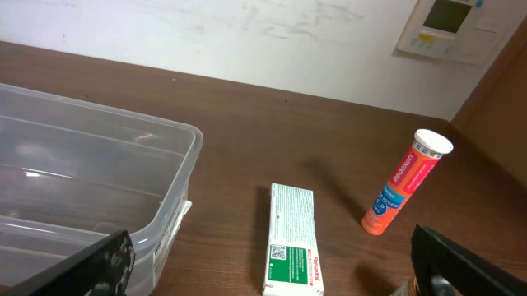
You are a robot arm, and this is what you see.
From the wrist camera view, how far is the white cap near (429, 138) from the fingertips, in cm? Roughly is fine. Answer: 23cm.
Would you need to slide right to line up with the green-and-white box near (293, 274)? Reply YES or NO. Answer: YES.
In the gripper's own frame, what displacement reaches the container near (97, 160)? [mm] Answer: Left: 170mm, down: 55mm and forward: 170mm.
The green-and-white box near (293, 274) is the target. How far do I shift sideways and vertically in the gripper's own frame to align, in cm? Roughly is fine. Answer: Right: 3cm and down: 12cm.
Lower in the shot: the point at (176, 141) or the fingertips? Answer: The fingertips.
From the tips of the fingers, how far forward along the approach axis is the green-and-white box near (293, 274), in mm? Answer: 91mm.
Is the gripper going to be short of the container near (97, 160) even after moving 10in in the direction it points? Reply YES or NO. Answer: NO.
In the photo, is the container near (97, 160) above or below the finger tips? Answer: Above.
